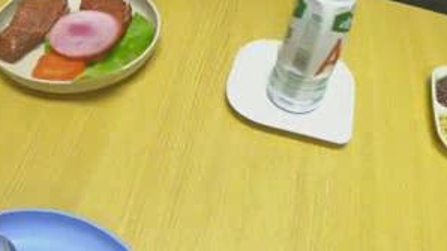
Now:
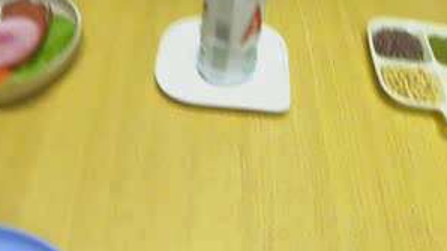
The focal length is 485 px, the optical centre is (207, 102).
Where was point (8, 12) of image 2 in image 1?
[87, 4]
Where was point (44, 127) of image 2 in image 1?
[111, 124]
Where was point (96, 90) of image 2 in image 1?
[167, 96]
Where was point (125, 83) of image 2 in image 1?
[195, 93]
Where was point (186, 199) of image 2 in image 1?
[241, 213]
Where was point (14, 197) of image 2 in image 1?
[74, 188]
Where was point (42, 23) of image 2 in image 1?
[121, 20]
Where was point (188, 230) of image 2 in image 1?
[238, 244]
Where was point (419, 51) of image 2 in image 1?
out of view
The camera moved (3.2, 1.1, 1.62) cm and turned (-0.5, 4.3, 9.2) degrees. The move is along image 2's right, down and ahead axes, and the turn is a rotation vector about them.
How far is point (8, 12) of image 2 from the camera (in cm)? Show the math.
In image 1: (87, 4)
Lens distortion: too large to triangulate
Estimated depth ≈ 49.7 cm
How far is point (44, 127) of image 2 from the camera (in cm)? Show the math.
In image 1: (111, 124)
Lens distortion: too large to triangulate
Estimated depth ≈ 43.2 cm
